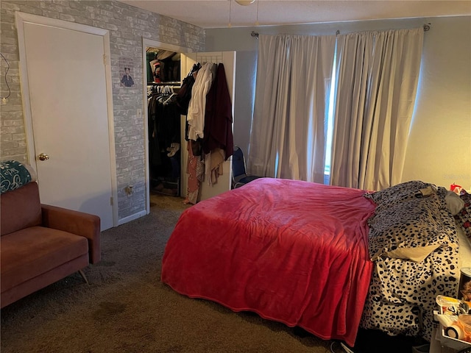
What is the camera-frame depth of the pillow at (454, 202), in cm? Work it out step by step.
Edges: (446, 193), (460, 211)
Physical span across the line of sight: about 15.3 cm
Apparent span = sqrt((460 - 446)^2 + (211 - 193)^2) = 23 px
Focal length: about 340 px
Depth = focal length * physical span / apparent span = 340 * 15.3 / 23 = 226.2 cm
